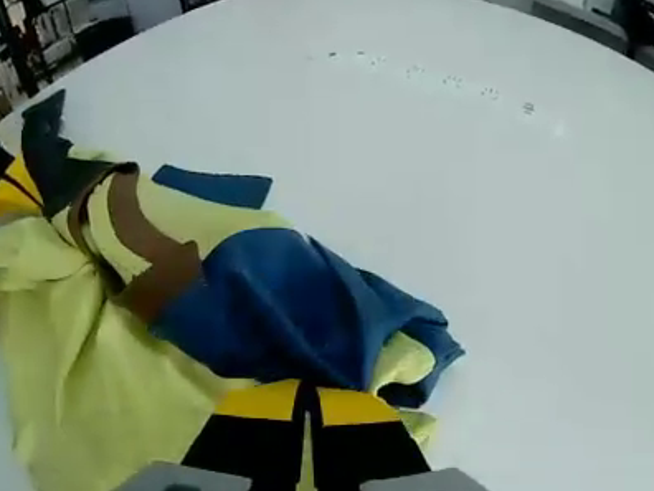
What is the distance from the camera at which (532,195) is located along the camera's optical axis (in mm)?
216

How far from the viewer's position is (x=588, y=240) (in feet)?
0.622

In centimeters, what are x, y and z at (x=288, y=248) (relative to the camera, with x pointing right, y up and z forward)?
(-1.5, -0.1, 13.9)

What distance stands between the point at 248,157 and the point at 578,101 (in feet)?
1.274

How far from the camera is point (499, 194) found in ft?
0.713

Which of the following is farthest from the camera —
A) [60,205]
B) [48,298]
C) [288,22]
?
[288,22]

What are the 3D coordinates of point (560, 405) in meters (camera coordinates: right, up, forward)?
(0.115, -0.079, 0.129)

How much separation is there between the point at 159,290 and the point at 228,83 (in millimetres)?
276

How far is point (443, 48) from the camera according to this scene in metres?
0.389

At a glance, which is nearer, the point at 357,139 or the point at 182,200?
the point at 182,200

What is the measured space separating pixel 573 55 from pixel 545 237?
506 millimetres

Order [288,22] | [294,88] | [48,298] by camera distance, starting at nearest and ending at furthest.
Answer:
1. [48,298]
2. [294,88]
3. [288,22]

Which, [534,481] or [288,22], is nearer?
[534,481]

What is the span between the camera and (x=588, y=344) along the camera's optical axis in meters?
0.146

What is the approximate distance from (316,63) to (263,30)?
178 millimetres

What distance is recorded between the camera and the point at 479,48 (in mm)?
401

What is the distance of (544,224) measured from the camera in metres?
0.199

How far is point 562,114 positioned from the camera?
292mm

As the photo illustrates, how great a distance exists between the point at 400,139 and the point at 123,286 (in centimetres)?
21.7

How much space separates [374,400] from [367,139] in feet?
0.673

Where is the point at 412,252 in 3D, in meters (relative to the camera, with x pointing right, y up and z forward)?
(0.047, -0.004, 0.190)

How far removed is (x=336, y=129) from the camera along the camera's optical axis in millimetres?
266
